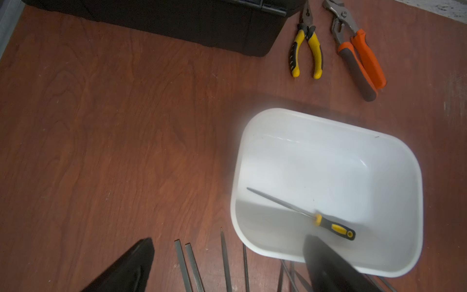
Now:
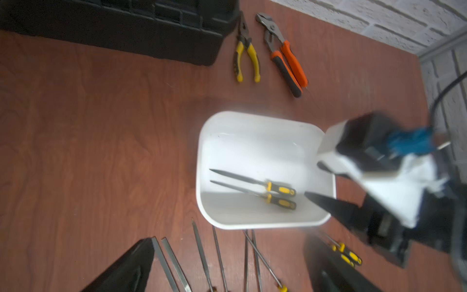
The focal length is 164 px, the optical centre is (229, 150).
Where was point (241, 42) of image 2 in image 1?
[302, 31]
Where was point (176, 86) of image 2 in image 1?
[222, 78]
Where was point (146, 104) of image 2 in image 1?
[189, 95]
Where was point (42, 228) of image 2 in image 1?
[78, 206]
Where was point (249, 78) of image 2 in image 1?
[308, 74]
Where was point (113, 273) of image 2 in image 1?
on the gripper
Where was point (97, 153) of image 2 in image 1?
[135, 139]
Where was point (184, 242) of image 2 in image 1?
[209, 254]
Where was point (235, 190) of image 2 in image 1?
[276, 203]
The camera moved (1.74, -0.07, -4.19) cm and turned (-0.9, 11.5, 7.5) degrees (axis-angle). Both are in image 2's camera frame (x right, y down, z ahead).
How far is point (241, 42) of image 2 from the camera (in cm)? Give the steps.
Same point in image 1: (302, 31)
Lens distortion: small, but non-square pixels can throw off triangulation
Depth by eye ≈ 34.9 cm
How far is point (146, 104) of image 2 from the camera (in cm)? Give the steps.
Same point in image 1: (189, 95)
Lens distortion: small
With the camera's turn undone = (189, 95) rotated by (0.9, -11.5, -7.5) degrees = (144, 96)
Parallax in y = 96 - 104 = -8 px, too small to triangulate
Depth by eye ≈ 28.8 cm
